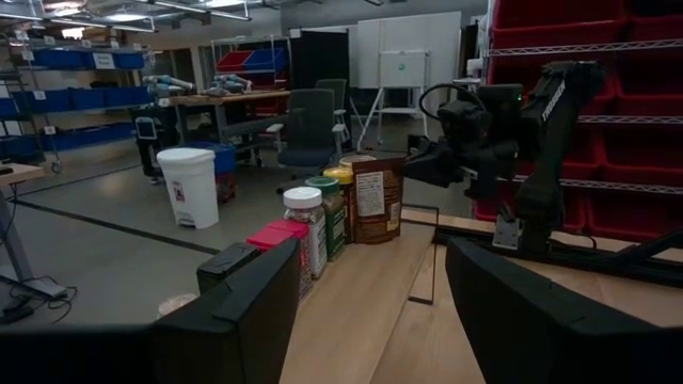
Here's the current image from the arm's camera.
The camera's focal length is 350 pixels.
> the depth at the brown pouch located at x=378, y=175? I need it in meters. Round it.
Around 0.49 meters.
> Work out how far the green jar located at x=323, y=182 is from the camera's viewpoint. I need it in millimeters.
Around 440 millimeters.
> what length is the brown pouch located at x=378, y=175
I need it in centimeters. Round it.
Around 12 centimeters.
